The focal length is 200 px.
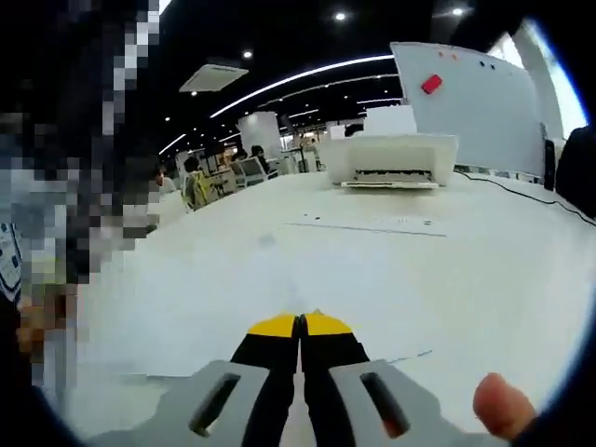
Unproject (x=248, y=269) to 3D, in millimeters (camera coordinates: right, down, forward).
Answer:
(-54, 47, 202)

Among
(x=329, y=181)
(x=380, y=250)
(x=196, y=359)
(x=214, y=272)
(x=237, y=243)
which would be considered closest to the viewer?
(x=196, y=359)

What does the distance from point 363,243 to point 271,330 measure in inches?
5.64

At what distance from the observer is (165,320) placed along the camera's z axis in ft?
0.44

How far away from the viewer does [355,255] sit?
183mm

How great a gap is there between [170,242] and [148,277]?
160 mm

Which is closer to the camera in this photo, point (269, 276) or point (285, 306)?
point (285, 306)

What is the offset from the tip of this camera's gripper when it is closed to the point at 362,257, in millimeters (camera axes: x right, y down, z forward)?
(49, -25, 50)

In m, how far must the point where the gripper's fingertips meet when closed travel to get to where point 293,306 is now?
0.02

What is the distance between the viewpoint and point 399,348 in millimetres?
82

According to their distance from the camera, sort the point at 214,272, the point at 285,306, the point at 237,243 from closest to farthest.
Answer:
1. the point at 285,306
2. the point at 214,272
3. the point at 237,243

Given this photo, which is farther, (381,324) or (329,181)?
(329,181)

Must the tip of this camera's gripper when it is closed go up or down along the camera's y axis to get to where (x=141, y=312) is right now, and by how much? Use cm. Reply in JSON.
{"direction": "down", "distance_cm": 4.1}

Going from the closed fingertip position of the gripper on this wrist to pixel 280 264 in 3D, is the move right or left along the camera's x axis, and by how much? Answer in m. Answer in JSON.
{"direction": "left", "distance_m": 0.030}

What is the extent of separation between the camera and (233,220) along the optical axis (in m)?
0.40

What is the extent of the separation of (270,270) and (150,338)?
14.0cm

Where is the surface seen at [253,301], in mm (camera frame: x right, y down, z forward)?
(-37, 63, 151)

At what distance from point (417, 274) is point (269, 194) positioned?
1.705ft

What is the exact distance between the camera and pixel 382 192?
0.36m

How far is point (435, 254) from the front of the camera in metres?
0.15

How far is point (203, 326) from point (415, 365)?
150mm

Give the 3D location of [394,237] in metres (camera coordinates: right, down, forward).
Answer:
(0.104, 0.013, 0.195)

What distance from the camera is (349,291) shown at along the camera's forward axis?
0.14 metres

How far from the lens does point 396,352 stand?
0.264ft

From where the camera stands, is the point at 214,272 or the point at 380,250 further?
the point at 214,272

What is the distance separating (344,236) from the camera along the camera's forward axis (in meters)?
0.23

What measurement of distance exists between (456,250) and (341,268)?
0.12 m
